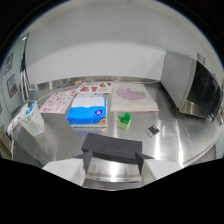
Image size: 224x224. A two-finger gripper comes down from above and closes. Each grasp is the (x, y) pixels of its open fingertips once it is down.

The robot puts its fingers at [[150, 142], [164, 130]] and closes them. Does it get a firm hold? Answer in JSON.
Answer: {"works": false, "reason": "slips"}

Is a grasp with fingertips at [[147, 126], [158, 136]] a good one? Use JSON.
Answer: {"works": true}

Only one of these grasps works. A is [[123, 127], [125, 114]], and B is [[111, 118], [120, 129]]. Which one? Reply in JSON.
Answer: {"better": "A", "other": "misses"}

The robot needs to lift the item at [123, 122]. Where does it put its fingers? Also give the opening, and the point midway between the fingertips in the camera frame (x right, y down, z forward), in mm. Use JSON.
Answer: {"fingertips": [[115, 119], [132, 121]], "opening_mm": 54, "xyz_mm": [39, 26, 278]}

